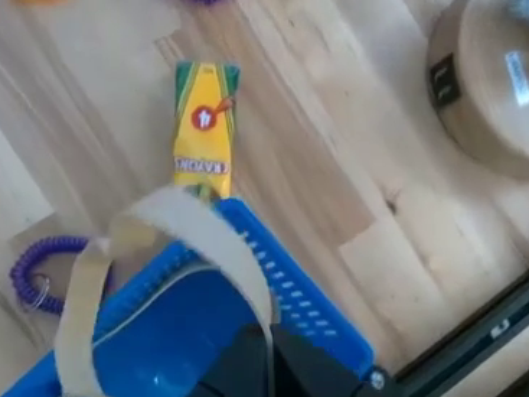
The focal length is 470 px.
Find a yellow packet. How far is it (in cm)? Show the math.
Position in the image: (206, 80)
Edges: (177, 129), (234, 131)
Span in pixels = √((234 − 177)² + (131 − 129)²) = 57 px
Actual span ≈ 3.3 cm
Distance = focal length × actual span ÷ span in pixels = 470 × 3.3 ÷ 57 = 27.2 cm
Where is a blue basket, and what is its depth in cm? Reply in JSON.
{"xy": [157, 355], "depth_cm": 27.4}
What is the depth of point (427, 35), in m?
0.32
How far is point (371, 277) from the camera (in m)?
0.30
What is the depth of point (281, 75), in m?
0.30
